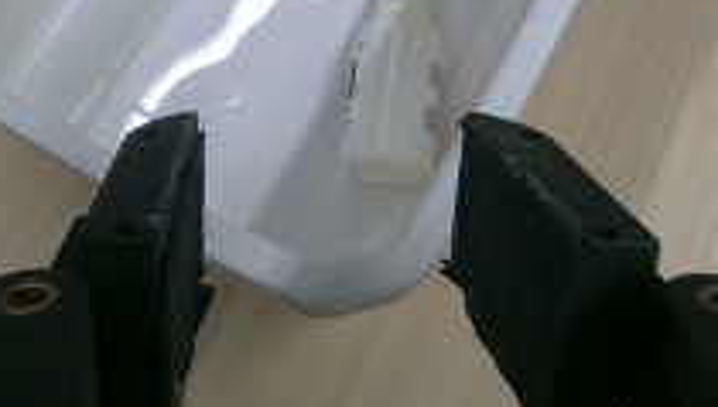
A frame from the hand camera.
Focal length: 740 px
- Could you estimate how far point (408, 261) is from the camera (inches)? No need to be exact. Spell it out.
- five inches
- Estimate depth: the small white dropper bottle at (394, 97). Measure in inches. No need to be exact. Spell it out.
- ten inches
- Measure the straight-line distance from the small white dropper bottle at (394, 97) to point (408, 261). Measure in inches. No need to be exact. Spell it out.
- five inches
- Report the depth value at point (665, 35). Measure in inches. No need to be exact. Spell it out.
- eleven inches
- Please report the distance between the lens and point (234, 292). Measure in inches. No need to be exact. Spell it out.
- ten inches
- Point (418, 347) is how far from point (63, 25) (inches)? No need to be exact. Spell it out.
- seven inches
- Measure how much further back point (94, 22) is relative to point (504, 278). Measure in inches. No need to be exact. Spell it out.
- seven inches
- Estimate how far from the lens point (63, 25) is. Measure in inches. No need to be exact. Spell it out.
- eleven inches
